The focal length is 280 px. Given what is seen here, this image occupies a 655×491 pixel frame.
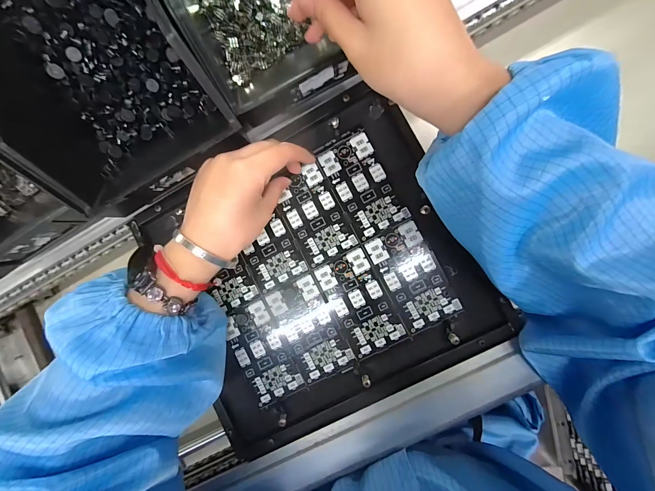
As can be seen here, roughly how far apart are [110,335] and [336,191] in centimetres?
21.2

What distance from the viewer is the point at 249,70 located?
0.25 m

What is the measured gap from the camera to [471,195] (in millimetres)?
158

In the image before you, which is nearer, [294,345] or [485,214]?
[485,214]

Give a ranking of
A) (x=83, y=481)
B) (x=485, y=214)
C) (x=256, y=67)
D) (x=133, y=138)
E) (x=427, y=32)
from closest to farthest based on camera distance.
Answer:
(x=427, y=32)
(x=485, y=214)
(x=83, y=481)
(x=256, y=67)
(x=133, y=138)

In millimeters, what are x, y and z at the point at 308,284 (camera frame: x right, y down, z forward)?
(-19, 39, 279)

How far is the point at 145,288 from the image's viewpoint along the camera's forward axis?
0.20m

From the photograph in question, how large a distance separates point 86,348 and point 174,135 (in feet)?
0.67

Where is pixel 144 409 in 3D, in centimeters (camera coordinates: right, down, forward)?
(-13.3, 11.9, 20.3)

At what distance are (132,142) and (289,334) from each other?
247 mm

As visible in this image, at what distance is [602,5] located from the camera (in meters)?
0.35

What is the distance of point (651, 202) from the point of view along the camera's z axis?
162 mm

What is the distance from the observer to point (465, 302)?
0.26 metres

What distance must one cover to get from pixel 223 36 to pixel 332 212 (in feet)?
0.63

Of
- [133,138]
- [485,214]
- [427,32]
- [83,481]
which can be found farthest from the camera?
[133,138]

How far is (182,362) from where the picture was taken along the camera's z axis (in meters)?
0.22

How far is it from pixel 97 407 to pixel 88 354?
0.152 feet

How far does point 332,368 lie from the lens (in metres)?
0.28

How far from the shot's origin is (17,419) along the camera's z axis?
0.619 ft

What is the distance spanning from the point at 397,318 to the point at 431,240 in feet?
0.27

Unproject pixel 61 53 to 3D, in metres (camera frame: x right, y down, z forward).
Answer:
(-0.245, -0.178, 0.257)

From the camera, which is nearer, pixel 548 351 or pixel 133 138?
pixel 548 351
